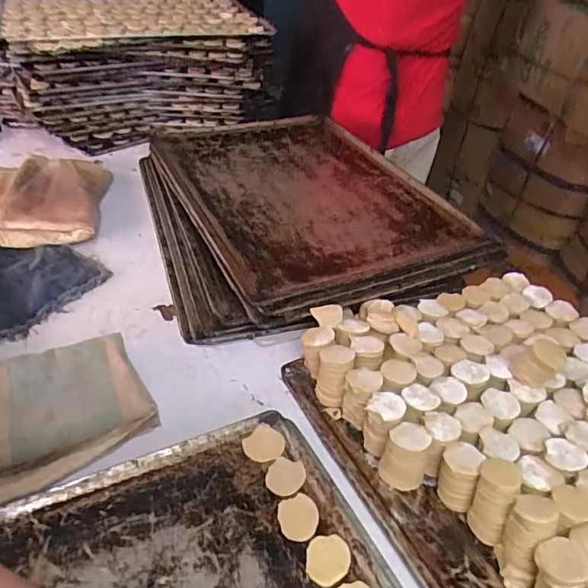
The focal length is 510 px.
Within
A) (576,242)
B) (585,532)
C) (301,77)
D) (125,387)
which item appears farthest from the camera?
(576,242)

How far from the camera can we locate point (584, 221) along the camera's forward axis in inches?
75.29

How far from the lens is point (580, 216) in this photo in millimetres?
1911

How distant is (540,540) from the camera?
0.349m

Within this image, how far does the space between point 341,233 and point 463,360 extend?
25.7 cm

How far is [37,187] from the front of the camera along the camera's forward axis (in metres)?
0.695

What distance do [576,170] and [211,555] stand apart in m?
1.929

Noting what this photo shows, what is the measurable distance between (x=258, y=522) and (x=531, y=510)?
0.639 feet

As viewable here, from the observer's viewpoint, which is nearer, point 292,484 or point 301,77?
point 292,484

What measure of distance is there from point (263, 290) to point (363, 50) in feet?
2.536

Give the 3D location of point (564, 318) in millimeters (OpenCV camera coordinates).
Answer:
(289, 27, 542)

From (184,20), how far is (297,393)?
87.5cm

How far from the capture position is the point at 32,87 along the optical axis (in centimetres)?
85.4

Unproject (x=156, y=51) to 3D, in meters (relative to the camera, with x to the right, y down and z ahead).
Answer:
(-0.240, -0.423, 0.881)

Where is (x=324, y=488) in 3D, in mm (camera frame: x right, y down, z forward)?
(24, 149, 388)

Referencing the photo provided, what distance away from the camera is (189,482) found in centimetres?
38.9

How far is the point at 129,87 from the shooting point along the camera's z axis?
91.1 centimetres

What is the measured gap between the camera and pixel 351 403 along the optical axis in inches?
17.90

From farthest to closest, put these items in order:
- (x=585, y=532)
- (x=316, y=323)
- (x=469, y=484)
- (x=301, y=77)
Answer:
(x=301, y=77) > (x=316, y=323) > (x=469, y=484) > (x=585, y=532)

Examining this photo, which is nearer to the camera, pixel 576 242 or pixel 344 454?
pixel 344 454

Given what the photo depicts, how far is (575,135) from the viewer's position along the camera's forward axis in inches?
67.97

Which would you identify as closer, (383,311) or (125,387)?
(125,387)

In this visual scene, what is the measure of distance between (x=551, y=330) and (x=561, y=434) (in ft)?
0.473
